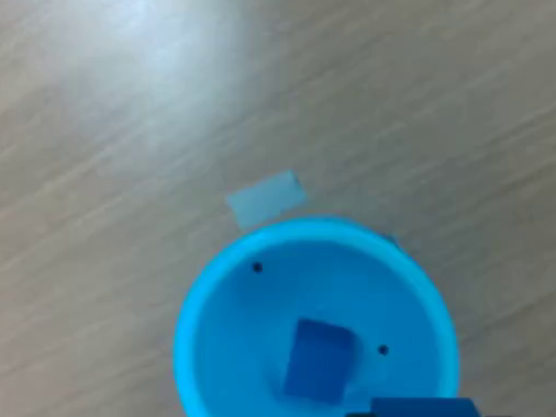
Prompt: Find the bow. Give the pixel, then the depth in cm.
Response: I can't tell, because I don't see any bow.

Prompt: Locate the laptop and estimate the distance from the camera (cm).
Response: This photo doesn't show any laptop.

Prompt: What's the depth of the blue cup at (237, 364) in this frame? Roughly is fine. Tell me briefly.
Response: The blue cup at (237, 364) sits 28cm from the camera.

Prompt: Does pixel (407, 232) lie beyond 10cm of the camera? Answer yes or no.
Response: Yes.

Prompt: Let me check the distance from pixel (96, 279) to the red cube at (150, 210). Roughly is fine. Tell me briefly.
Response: I can't tell, because I don't see any red cube.

